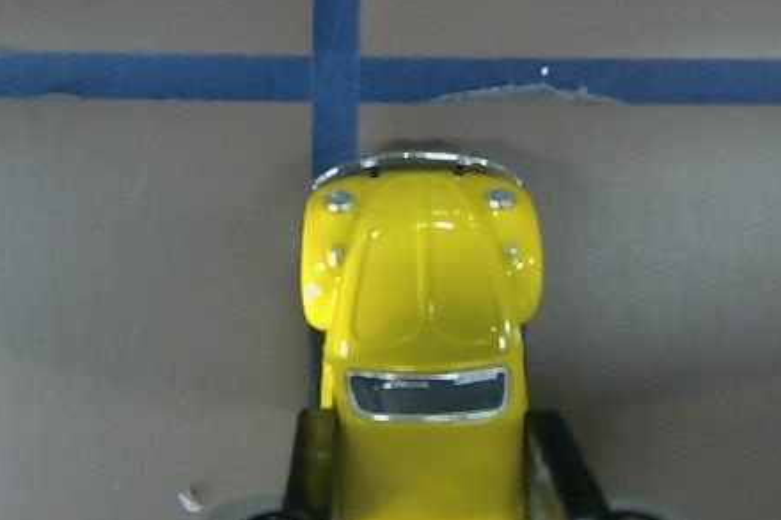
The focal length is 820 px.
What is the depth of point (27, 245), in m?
0.181
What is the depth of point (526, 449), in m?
0.150
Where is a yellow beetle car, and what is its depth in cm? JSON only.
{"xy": [421, 242], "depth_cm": 15.0}
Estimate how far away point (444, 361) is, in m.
0.146
